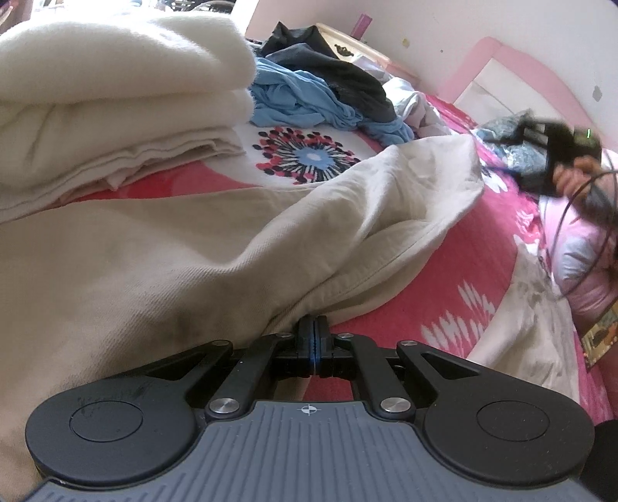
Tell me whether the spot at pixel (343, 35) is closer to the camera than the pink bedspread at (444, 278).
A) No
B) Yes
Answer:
A
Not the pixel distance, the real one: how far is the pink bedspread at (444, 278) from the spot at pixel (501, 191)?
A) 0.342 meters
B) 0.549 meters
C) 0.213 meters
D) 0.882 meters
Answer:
B
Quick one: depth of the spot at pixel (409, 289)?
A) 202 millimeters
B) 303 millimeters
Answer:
A
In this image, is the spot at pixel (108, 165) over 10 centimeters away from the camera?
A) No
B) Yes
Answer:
B
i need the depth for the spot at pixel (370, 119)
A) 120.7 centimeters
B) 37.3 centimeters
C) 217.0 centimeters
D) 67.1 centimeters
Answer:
B
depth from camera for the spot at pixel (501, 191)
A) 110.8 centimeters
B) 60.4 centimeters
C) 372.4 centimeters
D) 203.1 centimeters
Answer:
B
